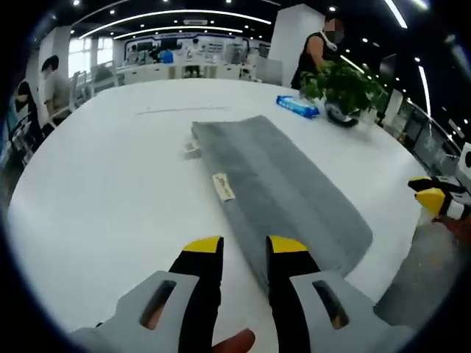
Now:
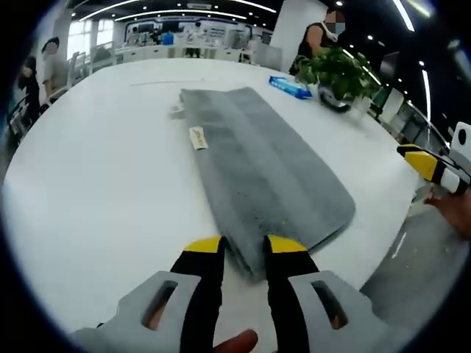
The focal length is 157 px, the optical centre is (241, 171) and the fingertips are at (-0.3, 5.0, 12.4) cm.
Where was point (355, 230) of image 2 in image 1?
[371, 256]
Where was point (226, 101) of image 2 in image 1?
[240, 132]
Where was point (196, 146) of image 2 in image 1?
[222, 196]
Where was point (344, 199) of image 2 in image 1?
[361, 229]
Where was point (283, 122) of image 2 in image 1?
[297, 151]
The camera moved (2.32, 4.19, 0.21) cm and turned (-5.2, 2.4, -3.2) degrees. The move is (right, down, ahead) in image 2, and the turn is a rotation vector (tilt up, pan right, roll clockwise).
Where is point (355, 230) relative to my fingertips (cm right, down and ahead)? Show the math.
Match in image 1: (371, 256)
Lens distortion: too large to triangulate
Estimated depth: about 16.3 cm
Right of the camera: about 16.0 cm
Down from the camera: about 8.3 cm
From the fingertips = (right, down, depth) - fingertips = (16.0, 8.3, 16.3) - (-0.3, 5.0, 12.4) = (16.3, 3.3, 3.9) cm
Between the fingers? no
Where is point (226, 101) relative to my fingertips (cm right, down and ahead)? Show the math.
Match in image 1: (240, 132)
Lens distortion: too large to triangulate
Estimated depth: about 28.9 cm
Right of the camera: about -2.9 cm
Down from the camera: about -14.0 cm
From the fingertips = (right, down, depth) - fingertips = (-2.9, -14.0, 28.9) - (-0.3, 5.0, 12.4) = (-2.6, -19.0, 16.5) cm
Between the fingers? no
